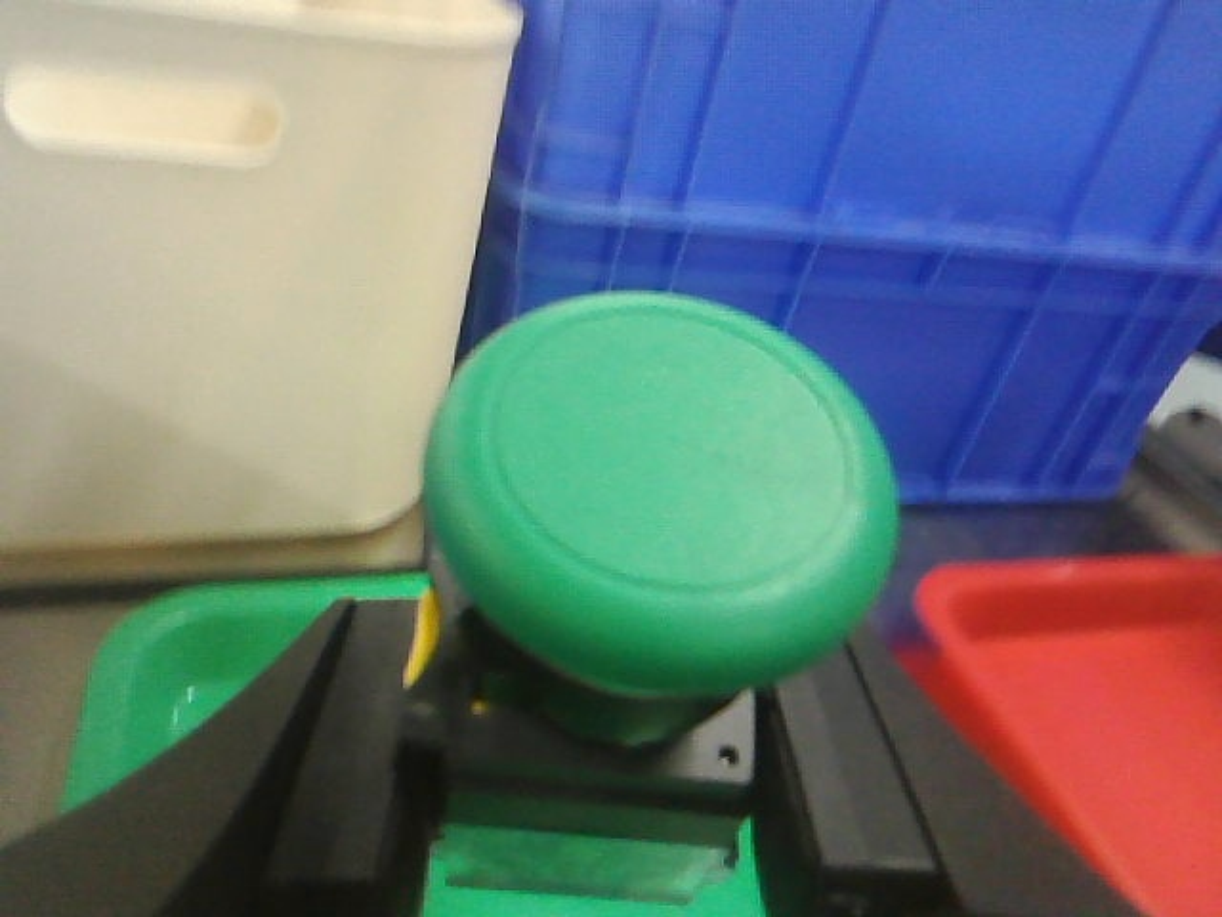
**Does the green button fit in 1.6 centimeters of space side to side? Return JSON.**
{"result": false}

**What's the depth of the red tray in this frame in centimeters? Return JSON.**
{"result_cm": 44.6}

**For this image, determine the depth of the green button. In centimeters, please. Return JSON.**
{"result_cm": 7.5}

